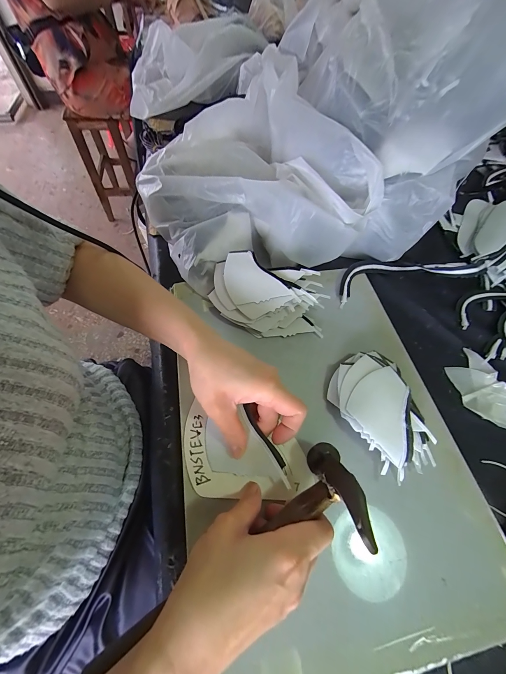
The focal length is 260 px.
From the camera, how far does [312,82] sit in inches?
13.99

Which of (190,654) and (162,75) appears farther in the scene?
(162,75)

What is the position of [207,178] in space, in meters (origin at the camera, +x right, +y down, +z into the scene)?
(-0.055, -0.193, 0.316)

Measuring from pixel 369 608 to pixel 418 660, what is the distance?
42 millimetres

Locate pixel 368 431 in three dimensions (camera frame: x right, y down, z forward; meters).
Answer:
(0.114, 0.094, 0.256)

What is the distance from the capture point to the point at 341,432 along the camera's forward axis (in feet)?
0.922

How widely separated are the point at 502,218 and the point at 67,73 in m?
1.429

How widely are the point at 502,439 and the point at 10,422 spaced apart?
1.535 ft

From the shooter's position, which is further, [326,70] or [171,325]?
[326,70]

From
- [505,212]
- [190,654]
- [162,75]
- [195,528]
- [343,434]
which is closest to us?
[190,654]

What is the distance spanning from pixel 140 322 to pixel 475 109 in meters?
0.425

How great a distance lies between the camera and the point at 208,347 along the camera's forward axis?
0.231 meters

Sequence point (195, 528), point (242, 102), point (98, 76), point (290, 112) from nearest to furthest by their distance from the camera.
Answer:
point (195, 528)
point (290, 112)
point (242, 102)
point (98, 76)

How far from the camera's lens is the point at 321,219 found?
32.6 centimetres

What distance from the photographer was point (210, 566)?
0.163m

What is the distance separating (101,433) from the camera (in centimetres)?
26.4

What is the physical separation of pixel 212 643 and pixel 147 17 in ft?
5.330

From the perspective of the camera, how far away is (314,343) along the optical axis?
1.100ft

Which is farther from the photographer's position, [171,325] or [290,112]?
[290,112]

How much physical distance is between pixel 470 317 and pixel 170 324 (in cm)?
42.6

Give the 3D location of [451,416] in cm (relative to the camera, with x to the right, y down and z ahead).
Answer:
(24.4, 9.8, 31.9)

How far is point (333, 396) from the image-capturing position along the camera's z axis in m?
0.285

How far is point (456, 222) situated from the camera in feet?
1.708
